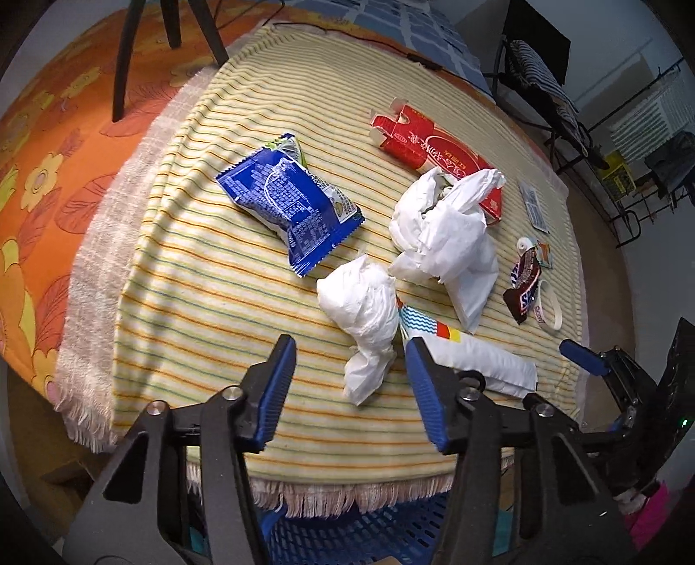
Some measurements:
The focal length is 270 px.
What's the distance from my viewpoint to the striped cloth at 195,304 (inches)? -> Its depth is about 5.2 in.
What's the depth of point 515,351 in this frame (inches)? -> Around 8.5 in.
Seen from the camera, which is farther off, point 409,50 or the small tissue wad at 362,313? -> Point 409,50, it's more distant.
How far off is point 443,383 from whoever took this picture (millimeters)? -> Somewhere near 83 mm.
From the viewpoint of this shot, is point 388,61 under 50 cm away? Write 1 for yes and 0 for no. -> 1
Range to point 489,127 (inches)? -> Its depth is about 12.7 in.
